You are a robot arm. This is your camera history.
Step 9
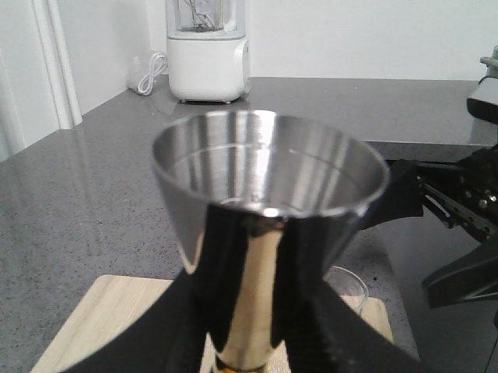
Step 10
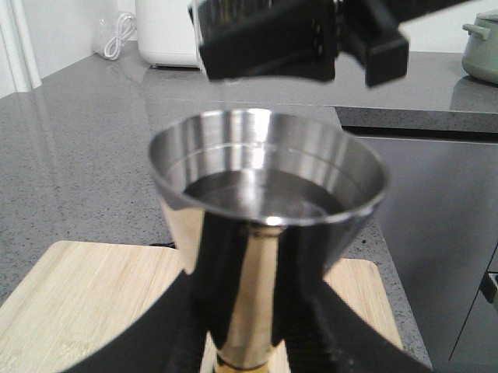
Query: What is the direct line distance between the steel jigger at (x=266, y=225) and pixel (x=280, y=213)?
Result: 1.7 in.
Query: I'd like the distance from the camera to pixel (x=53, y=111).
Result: 25.4 in.
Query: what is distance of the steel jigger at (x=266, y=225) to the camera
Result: 2.2 in.
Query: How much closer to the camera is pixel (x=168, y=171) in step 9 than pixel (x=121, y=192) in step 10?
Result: 13.8 in.
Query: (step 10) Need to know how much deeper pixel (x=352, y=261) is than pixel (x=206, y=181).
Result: 8.9 in.
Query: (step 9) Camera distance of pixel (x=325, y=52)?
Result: 47.5 in.
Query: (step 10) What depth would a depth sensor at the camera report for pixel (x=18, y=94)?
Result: 28.3 in.
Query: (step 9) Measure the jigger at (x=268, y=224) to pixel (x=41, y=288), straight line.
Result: 16.0 in.
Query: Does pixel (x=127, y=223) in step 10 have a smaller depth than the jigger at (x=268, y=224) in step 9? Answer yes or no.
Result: No.
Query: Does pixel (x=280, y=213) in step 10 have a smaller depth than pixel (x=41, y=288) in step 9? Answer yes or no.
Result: Yes.
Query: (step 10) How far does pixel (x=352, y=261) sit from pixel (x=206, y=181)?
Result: 10.1 in.
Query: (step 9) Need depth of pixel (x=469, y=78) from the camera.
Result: 47.6 in.
